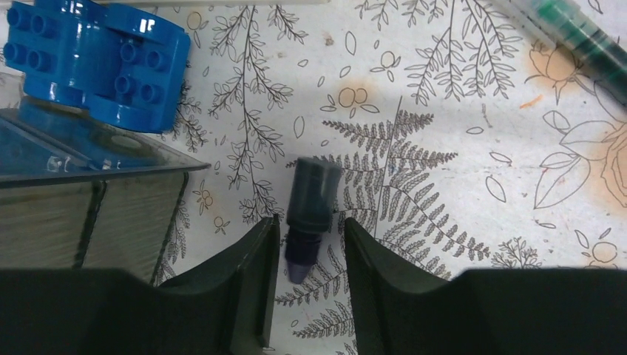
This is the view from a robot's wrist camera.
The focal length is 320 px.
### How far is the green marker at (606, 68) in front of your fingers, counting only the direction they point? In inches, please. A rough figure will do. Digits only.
1

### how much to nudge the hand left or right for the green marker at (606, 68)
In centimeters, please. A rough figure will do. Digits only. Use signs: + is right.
+11

